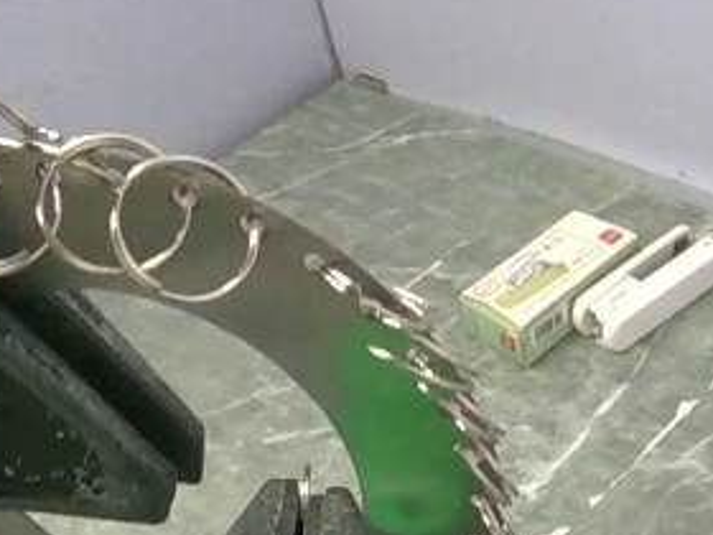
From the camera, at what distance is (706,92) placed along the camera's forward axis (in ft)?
2.32

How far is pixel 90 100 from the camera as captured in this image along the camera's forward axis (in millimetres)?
857

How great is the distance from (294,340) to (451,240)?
1.974ft

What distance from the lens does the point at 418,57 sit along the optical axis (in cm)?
92.5

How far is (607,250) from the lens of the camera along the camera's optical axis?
65.0cm

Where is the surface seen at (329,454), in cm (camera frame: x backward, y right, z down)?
(-61.5, -1.7, 11.7)

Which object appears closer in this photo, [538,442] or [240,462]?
[538,442]

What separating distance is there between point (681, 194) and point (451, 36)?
250mm

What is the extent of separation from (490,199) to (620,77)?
0.13m

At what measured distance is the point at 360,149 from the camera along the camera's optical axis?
887mm

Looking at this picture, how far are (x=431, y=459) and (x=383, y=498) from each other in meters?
0.01

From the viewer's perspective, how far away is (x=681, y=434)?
0.57 metres

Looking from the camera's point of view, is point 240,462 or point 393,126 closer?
point 240,462

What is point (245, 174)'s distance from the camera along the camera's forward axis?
89.9 cm

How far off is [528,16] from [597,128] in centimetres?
10.1

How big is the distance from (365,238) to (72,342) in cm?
59.9

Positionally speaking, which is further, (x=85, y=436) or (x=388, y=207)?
(x=388, y=207)

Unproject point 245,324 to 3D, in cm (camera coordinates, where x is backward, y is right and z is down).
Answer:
(-16.2, -1.8, 0.9)

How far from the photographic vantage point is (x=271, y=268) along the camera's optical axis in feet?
0.52

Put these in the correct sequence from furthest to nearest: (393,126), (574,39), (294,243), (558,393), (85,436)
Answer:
(393,126) → (574,39) → (558,393) → (85,436) → (294,243)

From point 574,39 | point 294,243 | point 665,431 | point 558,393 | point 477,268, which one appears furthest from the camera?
point 574,39

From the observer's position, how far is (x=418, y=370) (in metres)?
0.16

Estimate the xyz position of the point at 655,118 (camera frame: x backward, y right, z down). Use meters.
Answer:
(-0.755, 0.220, -0.108)
